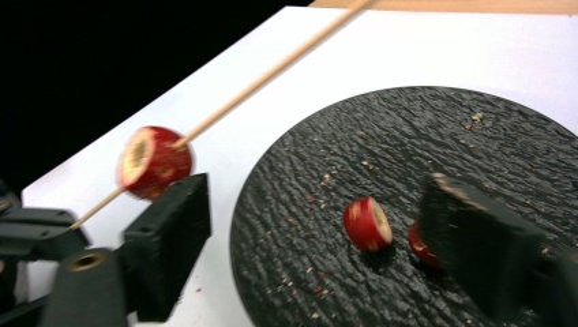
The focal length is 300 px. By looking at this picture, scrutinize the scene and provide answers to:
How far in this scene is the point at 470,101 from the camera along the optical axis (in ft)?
0.665

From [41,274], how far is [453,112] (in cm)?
38.5

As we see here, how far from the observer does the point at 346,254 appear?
0.176m

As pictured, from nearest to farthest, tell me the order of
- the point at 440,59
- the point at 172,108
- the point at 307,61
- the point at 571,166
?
the point at 571,166, the point at 440,59, the point at 307,61, the point at 172,108

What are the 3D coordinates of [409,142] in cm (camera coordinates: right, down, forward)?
(8.7, -1.6, 21.1)

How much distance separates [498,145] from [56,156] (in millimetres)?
1122

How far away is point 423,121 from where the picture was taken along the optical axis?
21.4cm

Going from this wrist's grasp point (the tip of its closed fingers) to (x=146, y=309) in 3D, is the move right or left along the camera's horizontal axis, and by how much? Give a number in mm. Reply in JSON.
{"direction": "left", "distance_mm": 42}

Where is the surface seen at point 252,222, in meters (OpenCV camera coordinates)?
(-0.024, 0.041, 0.205)

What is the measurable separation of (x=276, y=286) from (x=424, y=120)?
154 millimetres

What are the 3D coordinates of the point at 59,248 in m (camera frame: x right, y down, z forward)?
(-0.145, 0.054, 0.186)

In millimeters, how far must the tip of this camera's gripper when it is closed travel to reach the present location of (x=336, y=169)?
112

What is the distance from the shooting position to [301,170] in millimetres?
229

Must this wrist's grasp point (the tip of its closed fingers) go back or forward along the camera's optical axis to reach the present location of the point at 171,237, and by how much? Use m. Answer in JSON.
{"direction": "back", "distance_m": 0.042}

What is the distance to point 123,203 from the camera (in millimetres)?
309

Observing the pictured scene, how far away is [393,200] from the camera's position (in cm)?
18.9

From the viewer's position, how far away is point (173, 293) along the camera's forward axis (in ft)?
0.236

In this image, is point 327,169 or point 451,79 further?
point 451,79

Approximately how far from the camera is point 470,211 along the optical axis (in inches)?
2.84

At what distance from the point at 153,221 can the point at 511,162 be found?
0.620ft

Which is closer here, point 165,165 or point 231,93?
point 165,165

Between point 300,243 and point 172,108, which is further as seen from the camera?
point 172,108

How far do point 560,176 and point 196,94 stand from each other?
395 mm

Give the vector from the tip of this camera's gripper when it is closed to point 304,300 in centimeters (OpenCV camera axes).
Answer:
(0.0, 6.7, 5.0)

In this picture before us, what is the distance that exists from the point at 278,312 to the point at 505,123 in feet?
0.582

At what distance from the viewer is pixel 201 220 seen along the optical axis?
90 millimetres

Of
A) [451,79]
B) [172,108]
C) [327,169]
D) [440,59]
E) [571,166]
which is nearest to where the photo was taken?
[571,166]
